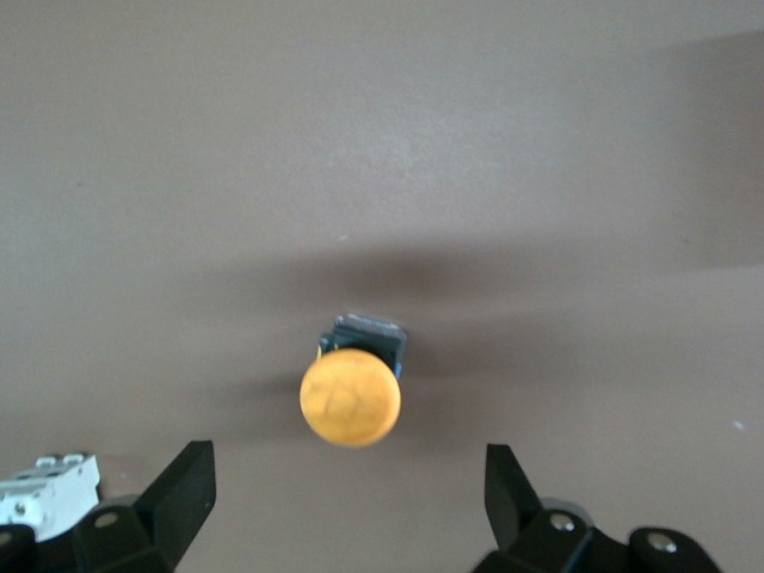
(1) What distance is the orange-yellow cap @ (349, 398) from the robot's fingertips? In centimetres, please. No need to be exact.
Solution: About 2 cm
